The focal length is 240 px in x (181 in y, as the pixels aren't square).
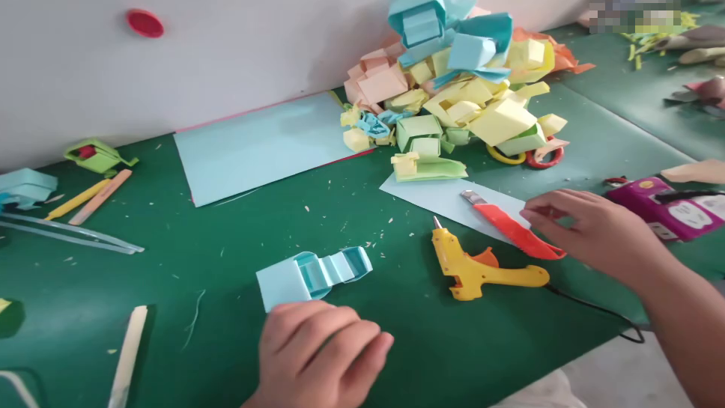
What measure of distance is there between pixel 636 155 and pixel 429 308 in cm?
45.9

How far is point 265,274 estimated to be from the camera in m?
0.255

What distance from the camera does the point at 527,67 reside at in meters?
0.322

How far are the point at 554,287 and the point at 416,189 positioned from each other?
216mm

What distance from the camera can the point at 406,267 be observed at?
1.018 feet

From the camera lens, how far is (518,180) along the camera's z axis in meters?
0.361

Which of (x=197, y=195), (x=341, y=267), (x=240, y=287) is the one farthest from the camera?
(x=197, y=195)

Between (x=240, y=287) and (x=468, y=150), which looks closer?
(x=240, y=287)

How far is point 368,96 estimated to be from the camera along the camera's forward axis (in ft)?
1.148

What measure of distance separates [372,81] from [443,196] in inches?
9.64

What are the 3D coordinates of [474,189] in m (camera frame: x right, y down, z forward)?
(0.165, -0.030, 0.352)

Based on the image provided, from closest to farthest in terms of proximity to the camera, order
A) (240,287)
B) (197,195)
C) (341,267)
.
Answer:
(341,267), (240,287), (197,195)

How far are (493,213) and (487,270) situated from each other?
0.098 m

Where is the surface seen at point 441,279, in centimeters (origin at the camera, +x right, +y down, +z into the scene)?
(9.4, 11.8, 29.8)

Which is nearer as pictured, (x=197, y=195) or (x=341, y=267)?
(x=341, y=267)

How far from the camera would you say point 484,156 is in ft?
1.260

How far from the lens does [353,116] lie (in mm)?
380

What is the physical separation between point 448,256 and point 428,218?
6.8 cm

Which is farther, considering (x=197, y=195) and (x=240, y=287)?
(x=197, y=195)

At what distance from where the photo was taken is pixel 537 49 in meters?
0.324

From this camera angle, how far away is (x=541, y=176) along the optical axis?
0.364 meters

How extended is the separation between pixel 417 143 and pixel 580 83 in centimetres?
42.0

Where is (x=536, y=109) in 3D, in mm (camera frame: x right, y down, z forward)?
(316, -228, 418)
